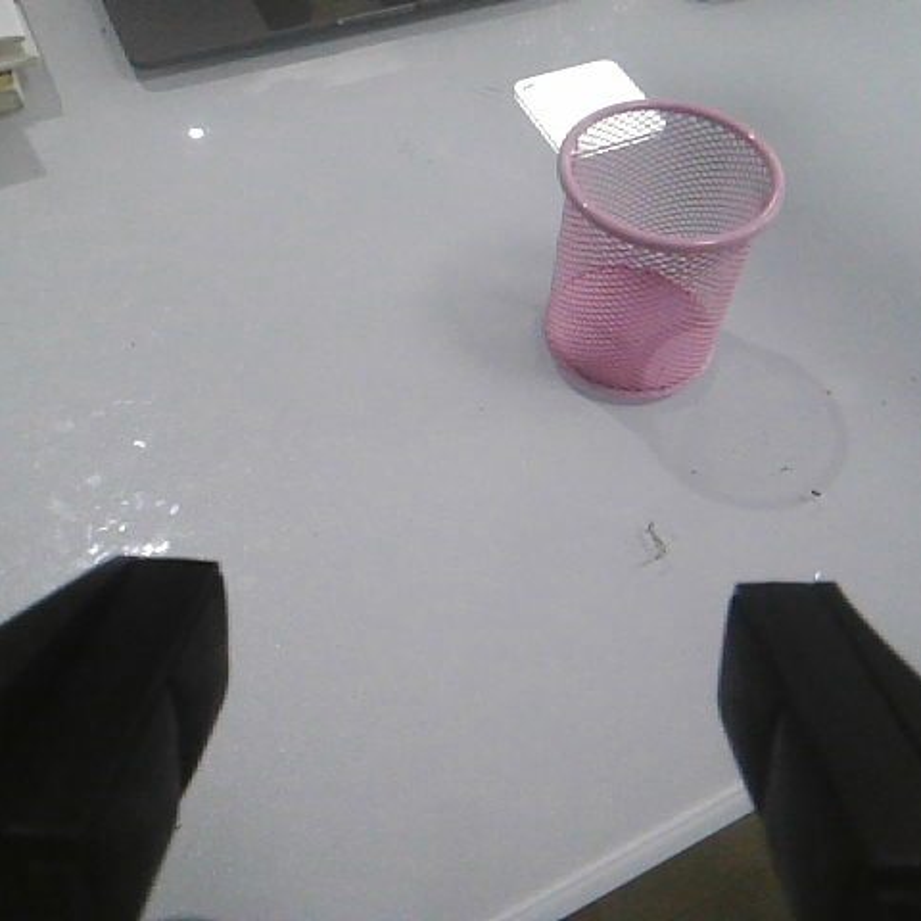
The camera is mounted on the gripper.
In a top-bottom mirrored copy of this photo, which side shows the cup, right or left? Right
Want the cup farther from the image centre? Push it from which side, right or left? Left
